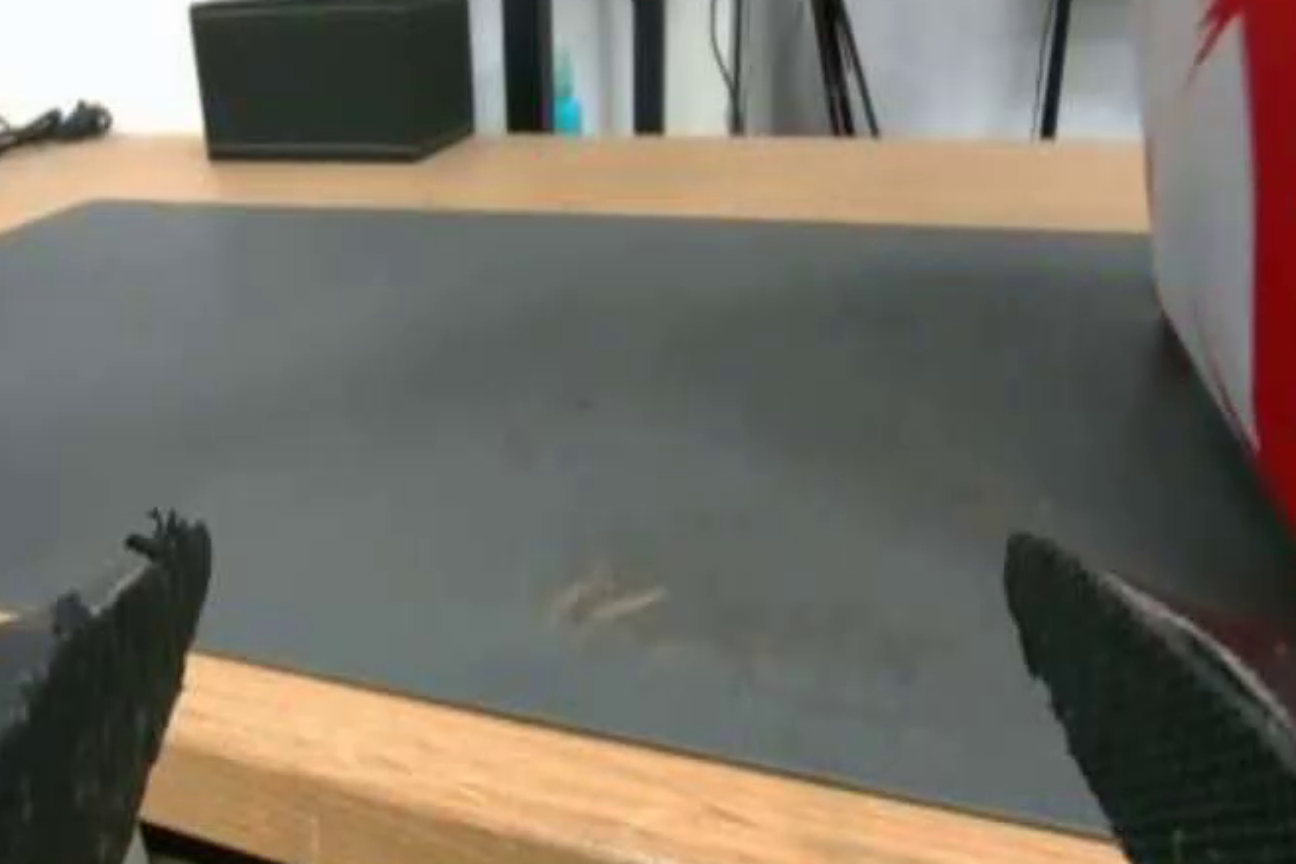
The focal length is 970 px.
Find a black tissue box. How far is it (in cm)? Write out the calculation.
Position in the image: (336, 73)
Opposite edges: (200, 86), (470, 68)
Size in pixels = sqrt((470 - 200)^2 + (86 - 68)^2) = 271 px
True size ≈ 22.4 cm
Distance from the camera = focal length * true size / size in pixels = 970 * 22.4 / 271 = 80.2 cm
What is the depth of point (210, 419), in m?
0.374
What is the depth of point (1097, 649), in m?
0.108
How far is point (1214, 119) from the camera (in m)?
0.242
